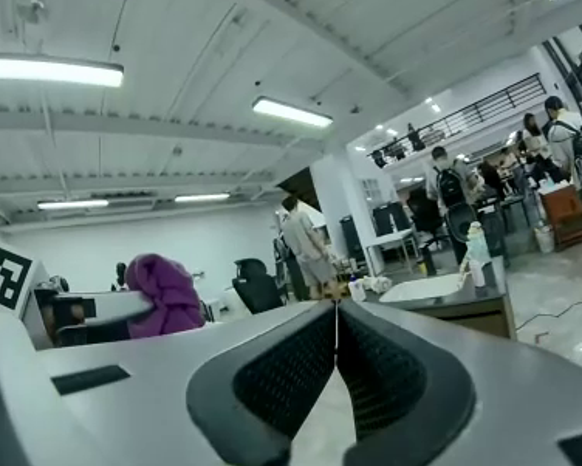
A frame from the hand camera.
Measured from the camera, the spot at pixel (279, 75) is 2.154 m away.
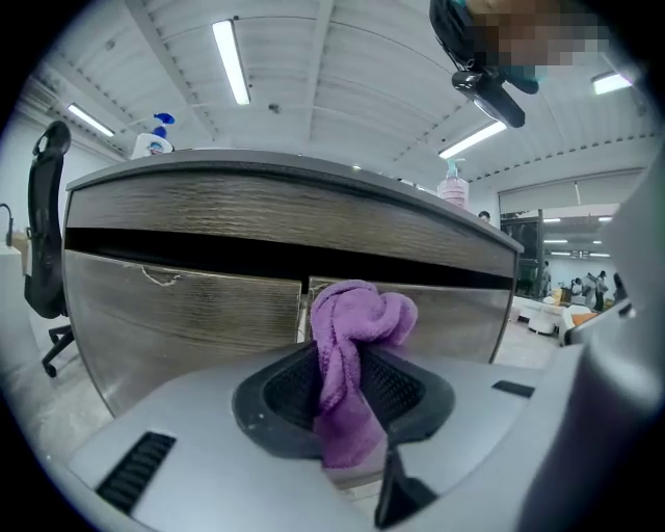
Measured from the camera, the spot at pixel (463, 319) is 0.149 m away.
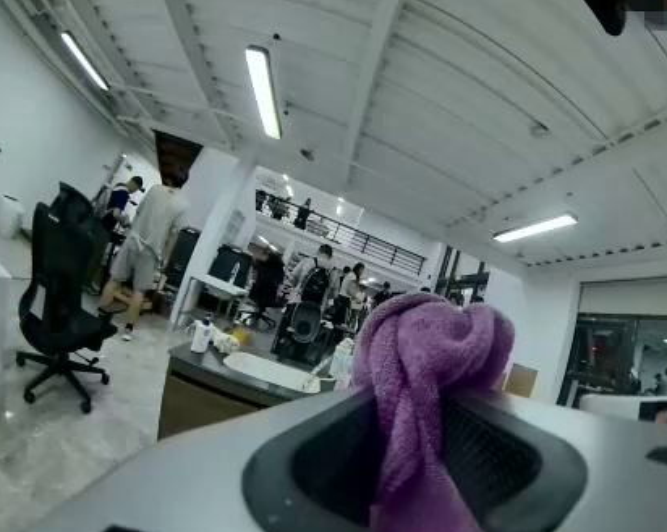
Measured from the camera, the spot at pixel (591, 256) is 2.345 m away.
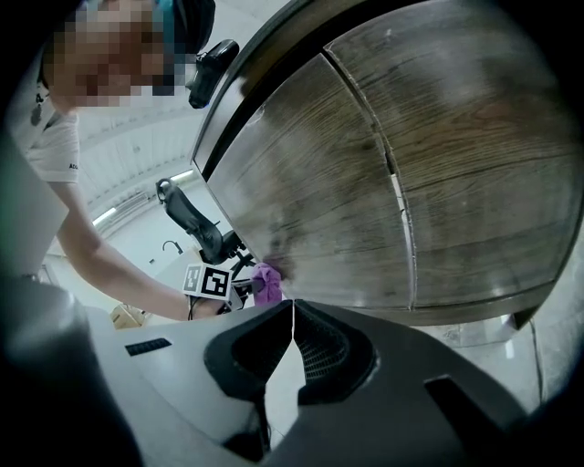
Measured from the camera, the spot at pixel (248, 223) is 0.325 m away.
